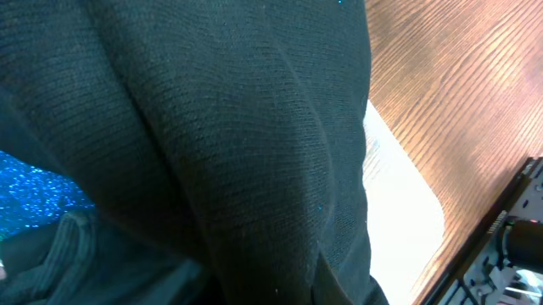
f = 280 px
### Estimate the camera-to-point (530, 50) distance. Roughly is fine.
It's roughly 18 inches from the lens.

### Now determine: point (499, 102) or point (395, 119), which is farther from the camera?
The more distant is point (499, 102).

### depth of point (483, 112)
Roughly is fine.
I'd say 16 inches.

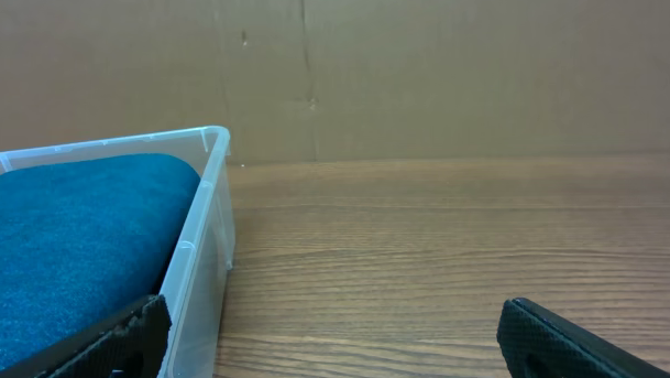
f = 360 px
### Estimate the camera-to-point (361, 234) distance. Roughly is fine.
It's roughly 17 inches from the lens.

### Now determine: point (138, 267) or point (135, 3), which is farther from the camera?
The more distant is point (135, 3).

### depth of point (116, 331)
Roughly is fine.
I'd say 3 inches.

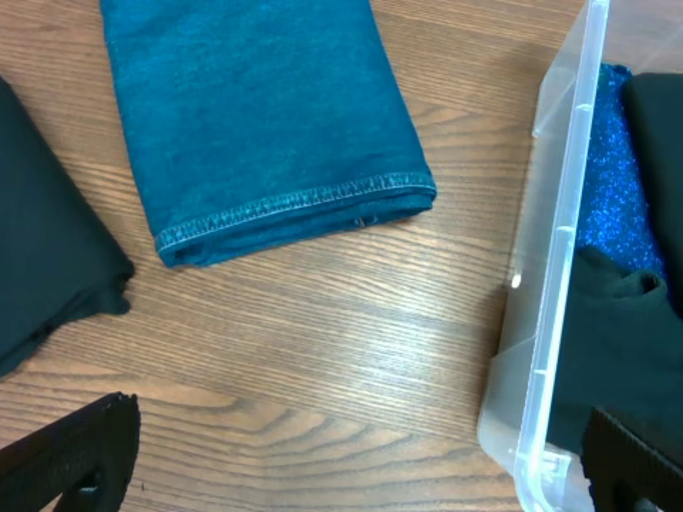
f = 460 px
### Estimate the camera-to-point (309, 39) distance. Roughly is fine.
It's roughly 14 inches from the lens.

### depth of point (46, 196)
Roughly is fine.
I'd say 14 inches.

